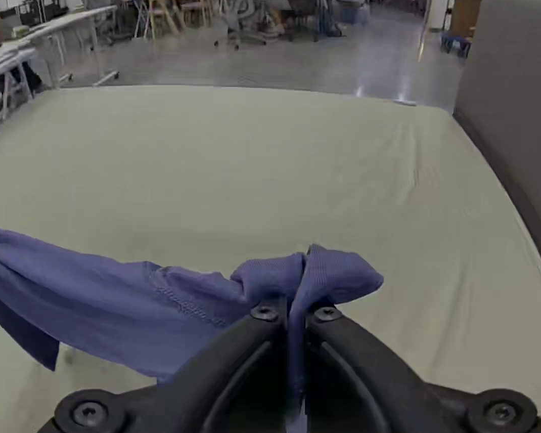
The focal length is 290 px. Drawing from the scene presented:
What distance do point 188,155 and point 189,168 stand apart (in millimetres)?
56

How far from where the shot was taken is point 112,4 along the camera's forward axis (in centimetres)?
315.2

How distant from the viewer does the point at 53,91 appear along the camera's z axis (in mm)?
1113

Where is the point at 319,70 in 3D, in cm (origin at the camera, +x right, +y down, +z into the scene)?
(48.4, -146.9, 261.8)

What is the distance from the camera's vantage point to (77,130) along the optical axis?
823mm

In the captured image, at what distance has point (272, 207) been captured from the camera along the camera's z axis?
1.909 feet

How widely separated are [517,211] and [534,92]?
301 millimetres

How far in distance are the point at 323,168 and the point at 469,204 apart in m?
0.37

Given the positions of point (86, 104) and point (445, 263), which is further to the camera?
point (86, 104)

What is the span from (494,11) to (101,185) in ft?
3.96

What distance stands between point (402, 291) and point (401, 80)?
285.4 cm

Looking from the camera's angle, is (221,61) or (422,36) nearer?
(221,61)

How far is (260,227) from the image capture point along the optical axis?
54.6 centimetres

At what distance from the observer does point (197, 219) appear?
0.56m

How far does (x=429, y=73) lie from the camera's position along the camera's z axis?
2796 millimetres

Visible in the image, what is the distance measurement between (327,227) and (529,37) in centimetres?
69.9

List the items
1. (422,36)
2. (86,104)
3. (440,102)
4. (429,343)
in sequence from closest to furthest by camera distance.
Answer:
1. (429,343)
2. (86,104)
3. (440,102)
4. (422,36)

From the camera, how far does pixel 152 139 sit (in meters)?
0.76

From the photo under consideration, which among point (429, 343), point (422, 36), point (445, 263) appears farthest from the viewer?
point (422, 36)

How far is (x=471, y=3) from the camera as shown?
2926 millimetres

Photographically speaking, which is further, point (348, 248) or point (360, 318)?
point (348, 248)

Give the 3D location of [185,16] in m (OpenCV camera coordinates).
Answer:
(-1.546, -3.353, 3.991)

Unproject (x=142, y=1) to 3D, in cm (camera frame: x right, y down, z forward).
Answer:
(-214.0, -327.1, 339.1)
